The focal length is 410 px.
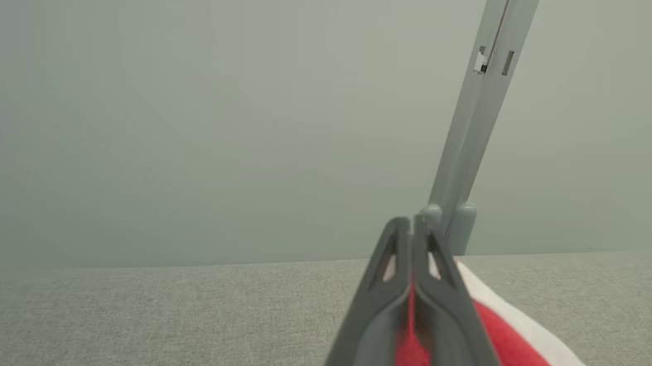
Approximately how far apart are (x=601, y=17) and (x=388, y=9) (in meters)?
0.33

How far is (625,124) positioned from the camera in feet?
2.05

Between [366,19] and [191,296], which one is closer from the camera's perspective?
[191,296]

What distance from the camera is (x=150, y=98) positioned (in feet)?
1.70

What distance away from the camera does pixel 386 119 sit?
57.0 cm

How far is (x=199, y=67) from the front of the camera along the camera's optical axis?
50.7cm

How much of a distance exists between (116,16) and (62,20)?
0.05m

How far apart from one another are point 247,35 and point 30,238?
39.2 centimetres

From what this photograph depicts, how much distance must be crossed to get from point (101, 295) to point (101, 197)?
1.079 ft

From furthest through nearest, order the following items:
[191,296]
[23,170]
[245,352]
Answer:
[23,170] > [191,296] > [245,352]

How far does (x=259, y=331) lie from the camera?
257mm

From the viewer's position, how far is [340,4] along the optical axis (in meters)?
0.49

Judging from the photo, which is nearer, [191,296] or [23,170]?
[191,296]

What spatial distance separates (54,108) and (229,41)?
0.687 ft

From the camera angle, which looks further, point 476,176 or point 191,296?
point 476,176

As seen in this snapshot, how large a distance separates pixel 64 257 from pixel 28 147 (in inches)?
6.44

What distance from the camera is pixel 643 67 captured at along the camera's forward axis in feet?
1.90

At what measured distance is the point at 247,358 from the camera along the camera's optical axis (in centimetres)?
23.7

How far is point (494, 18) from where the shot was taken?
0.53 m

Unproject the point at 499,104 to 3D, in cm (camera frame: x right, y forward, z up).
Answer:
(26.4, 59.2, 12.1)

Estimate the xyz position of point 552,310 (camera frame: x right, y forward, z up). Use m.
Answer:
(0.185, 0.299, -0.105)

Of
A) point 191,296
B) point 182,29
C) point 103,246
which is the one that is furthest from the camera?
point 103,246

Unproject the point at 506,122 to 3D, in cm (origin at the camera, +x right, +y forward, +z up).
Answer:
(28.4, 60.8, 9.7)
